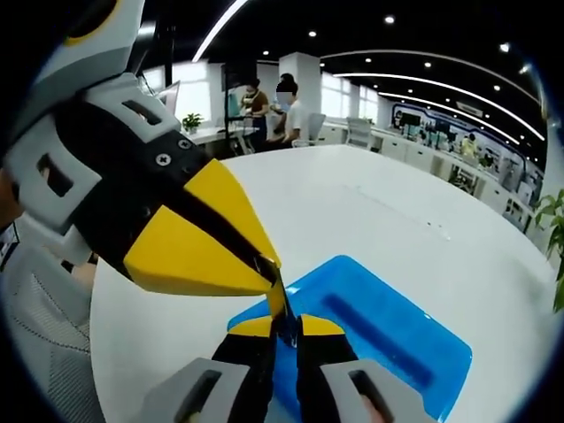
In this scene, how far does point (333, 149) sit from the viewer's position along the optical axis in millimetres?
846

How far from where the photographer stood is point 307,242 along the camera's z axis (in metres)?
0.265

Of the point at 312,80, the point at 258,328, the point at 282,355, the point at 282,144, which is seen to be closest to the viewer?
the point at 258,328

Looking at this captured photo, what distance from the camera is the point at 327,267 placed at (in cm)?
15.4

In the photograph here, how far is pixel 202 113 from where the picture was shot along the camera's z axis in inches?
129.73

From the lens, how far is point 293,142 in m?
1.880

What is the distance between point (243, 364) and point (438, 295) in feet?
0.818

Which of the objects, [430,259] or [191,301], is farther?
[430,259]

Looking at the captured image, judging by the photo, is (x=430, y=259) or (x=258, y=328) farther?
(x=430, y=259)

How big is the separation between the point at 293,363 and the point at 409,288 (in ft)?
0.547

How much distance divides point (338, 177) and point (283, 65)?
3.834 metres

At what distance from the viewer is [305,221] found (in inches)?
12.19

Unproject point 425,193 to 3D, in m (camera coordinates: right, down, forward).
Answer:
(0.433, -0.063, 0.445)

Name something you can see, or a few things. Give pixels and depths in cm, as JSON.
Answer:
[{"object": "container", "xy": [389, 345], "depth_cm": 11.8}, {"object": "tweezers", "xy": [280, 296], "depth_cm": 7.4}]

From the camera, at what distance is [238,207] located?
0.203 ft

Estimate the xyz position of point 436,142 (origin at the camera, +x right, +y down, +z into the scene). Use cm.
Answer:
(389.4, -183.0, 329.8)

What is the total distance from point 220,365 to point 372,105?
21.134ft

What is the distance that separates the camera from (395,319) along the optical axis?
4.70 inches
